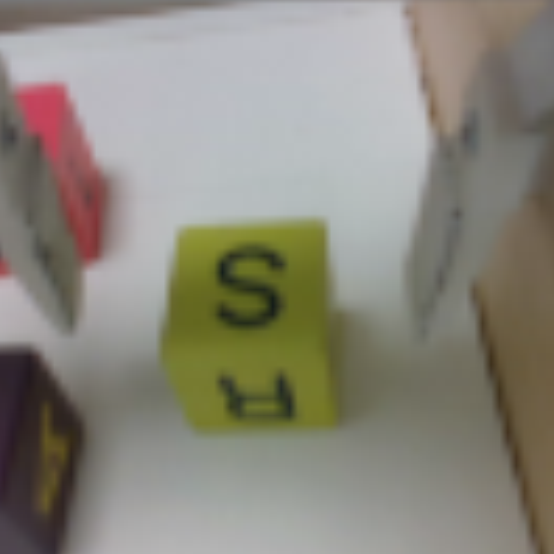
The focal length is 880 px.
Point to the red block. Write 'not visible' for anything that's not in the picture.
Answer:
79,180
